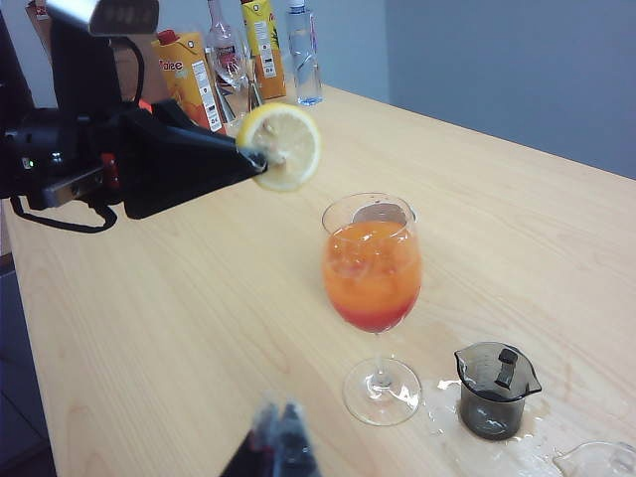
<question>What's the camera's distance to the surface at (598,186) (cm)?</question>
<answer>65.5</answer>
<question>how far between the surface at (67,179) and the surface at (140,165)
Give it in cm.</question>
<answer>4.1</answer>
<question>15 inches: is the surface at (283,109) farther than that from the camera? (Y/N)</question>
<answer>N.</answer>
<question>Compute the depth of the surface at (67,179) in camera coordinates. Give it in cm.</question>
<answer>23.7</answer>
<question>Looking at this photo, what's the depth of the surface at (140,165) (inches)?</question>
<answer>10.5</answer>
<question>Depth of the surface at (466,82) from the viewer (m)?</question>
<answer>2.084</answer>
